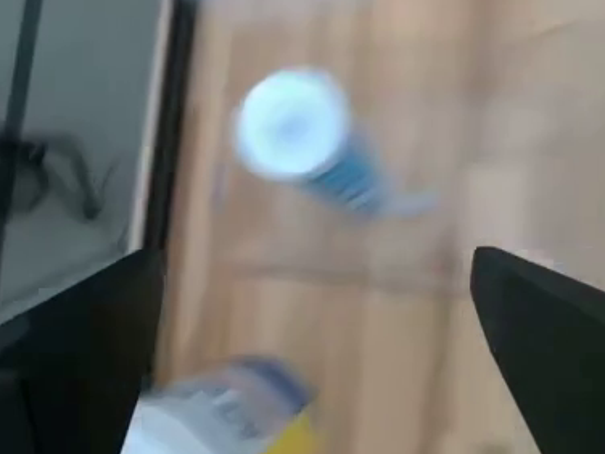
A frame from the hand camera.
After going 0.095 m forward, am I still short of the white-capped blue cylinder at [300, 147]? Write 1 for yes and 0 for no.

1

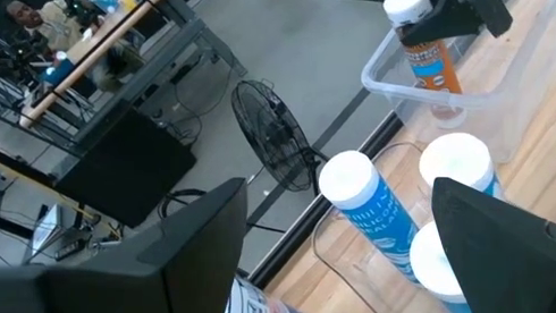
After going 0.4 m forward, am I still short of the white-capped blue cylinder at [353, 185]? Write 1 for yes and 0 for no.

0

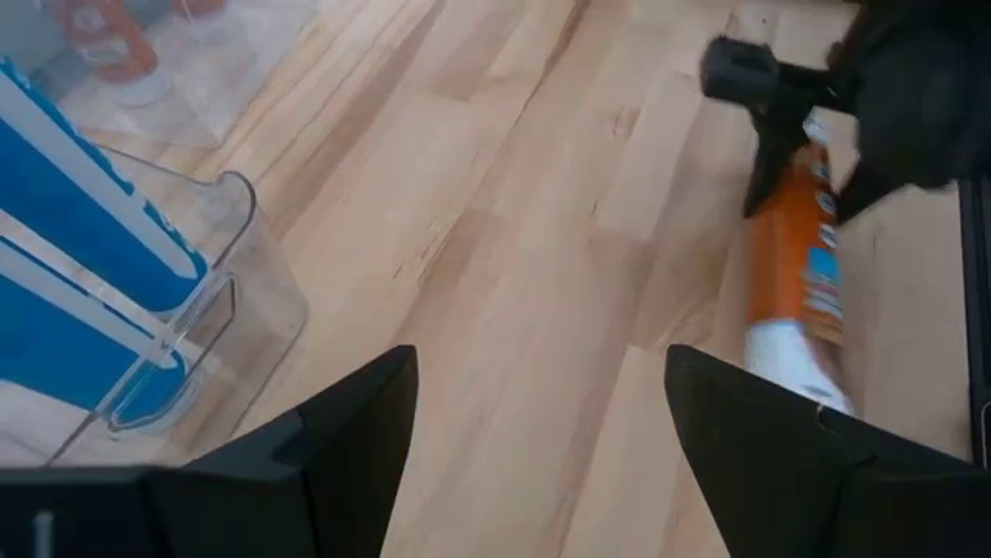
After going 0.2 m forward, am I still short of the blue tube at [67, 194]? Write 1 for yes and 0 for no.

0

